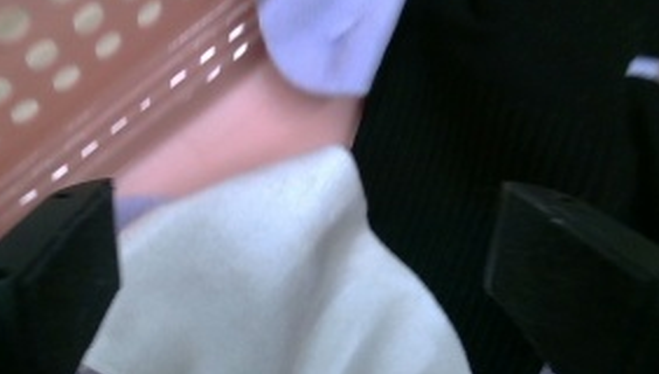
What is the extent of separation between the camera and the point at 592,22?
157mm

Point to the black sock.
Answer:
(524,129)

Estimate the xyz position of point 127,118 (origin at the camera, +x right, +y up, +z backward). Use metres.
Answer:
(-0.065, 0.022, -0.157)

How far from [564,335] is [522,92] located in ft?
0.247

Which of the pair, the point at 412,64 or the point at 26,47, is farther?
the point at 412,64

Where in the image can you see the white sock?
(279, 340)

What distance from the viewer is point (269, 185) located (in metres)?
0.125

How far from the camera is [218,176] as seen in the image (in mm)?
160

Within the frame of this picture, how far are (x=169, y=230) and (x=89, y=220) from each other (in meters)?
0.037

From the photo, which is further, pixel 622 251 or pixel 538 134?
pixel 538 134

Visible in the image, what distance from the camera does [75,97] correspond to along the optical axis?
14.5cm

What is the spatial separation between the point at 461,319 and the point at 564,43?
82mm

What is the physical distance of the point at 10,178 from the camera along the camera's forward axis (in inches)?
5.79

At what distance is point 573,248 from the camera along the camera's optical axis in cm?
8.2

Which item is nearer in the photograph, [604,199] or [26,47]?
[26,47]

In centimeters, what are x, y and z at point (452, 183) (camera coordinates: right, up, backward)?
(3.5, 0.1, -15.2)

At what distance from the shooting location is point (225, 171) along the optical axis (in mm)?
160

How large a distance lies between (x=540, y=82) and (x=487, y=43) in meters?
0.018

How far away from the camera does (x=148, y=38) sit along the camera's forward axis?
15.0 centimetres
